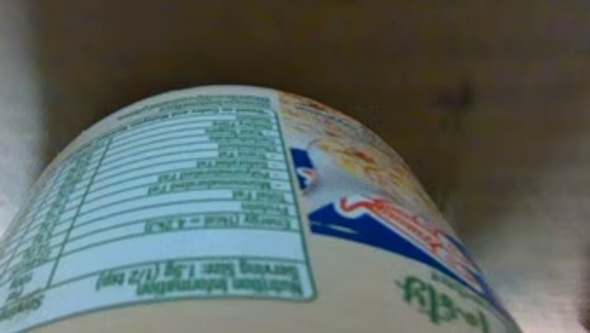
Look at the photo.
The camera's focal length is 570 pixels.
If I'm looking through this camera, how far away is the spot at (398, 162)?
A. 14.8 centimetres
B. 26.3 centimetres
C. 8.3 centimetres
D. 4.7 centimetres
C

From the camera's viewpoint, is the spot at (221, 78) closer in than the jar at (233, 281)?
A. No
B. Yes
A

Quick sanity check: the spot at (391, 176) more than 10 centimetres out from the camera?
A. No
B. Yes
A

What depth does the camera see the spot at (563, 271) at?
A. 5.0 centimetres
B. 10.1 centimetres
B

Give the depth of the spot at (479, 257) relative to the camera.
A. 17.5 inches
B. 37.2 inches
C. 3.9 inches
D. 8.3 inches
C

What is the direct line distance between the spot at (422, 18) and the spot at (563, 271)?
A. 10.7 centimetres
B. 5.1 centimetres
B

